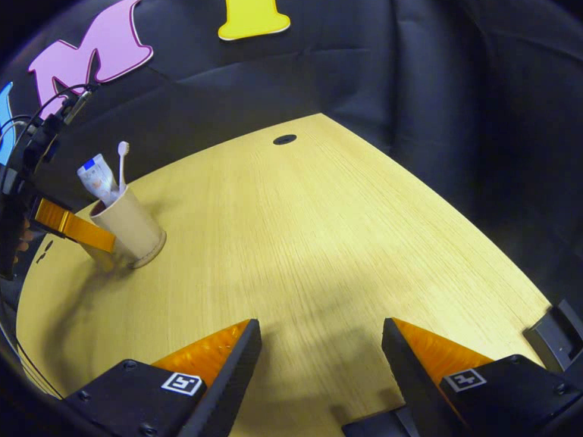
<question>Work out how much farther the spot at pixel x=430, y=115 lies from the camera than the pale wood-grain worktop at x=316, y=242 does. Use a full sentence.</question>
<answer>The distance from the camera to the spot at pixel x=430, y=115 exceeds that to the pale wood-grain worktop at x=316, y=242 by 16.6 cm.</answer>
<question>please estimate depth for the cup at x=130, y=228
Use a full sentence.</question>
<answer>From where the picture was taken, the cup at x=130, y=228 is about 30.4 cm away.</answer>
<question>Give the depth of the spot at pixel x=505, y=186 relative to the camera. Use a full sentence.</question>
<answer>The distance between the lens and the spot at pixel x=505, y=186 is 33.8 cm.</answer>
